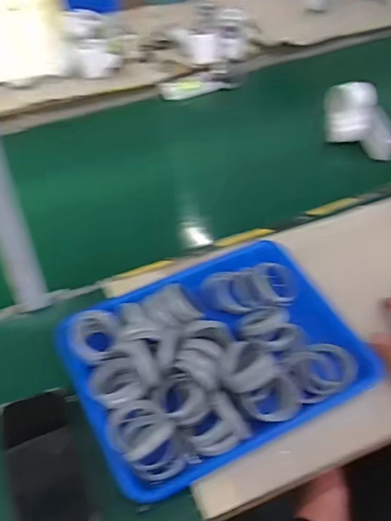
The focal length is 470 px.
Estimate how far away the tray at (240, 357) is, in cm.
57.0
